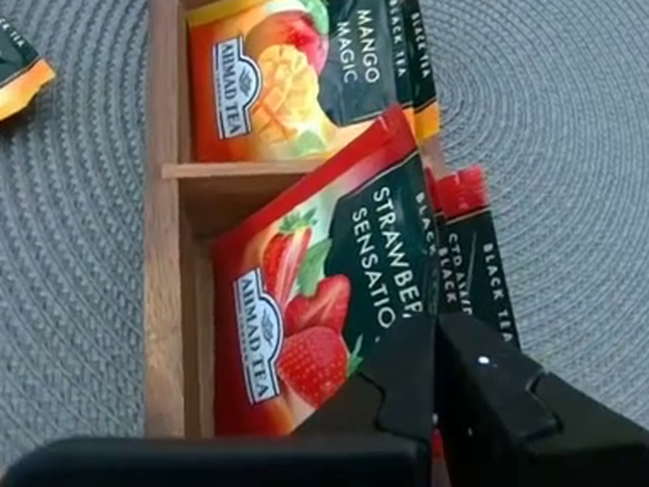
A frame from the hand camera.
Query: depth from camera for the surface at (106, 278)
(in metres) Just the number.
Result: 0.181
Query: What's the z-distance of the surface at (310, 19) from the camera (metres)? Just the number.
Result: 0.170
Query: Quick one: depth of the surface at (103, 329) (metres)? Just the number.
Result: 0.175
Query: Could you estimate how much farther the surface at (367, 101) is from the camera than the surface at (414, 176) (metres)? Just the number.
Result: 0.029
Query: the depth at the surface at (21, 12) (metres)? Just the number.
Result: 0.216
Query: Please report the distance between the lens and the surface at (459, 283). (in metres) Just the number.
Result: 0.129
